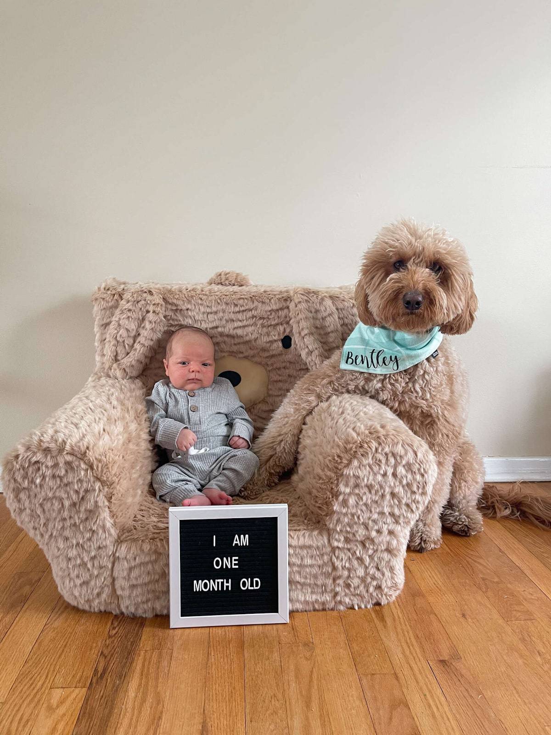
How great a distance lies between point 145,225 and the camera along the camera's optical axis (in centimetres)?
210

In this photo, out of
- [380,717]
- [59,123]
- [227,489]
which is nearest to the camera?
[380,717]

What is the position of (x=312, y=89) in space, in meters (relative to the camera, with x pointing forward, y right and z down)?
(2.04, 0.13, -0.99)

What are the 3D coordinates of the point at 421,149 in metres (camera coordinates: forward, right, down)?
(2.10, 0.54, -0.80)

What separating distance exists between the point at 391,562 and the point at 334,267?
1.12 m

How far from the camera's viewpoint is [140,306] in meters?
1.86

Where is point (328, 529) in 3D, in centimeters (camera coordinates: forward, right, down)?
(145, 13, 41)

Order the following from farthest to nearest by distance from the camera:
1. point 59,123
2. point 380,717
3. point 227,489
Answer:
point 59,123 > point 227,489 > point 380,717

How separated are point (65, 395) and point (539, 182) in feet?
6.44

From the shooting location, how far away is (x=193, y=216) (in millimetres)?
2100

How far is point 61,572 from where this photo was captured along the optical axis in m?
1.43

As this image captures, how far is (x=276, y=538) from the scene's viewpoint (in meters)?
1.41

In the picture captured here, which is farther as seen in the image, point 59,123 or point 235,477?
point 59,123

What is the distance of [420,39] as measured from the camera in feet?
6.66

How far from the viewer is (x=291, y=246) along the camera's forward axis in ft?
7.00

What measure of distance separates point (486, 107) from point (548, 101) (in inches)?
9.1

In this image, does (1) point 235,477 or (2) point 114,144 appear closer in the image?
(1) point 235,477

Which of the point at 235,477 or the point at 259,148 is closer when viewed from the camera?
the point at 235,477

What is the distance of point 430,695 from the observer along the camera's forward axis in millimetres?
1183

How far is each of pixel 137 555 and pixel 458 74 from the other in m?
1.92

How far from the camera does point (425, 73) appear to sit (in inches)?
80.8

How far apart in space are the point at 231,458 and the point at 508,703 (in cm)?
93

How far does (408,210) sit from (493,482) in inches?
45.3
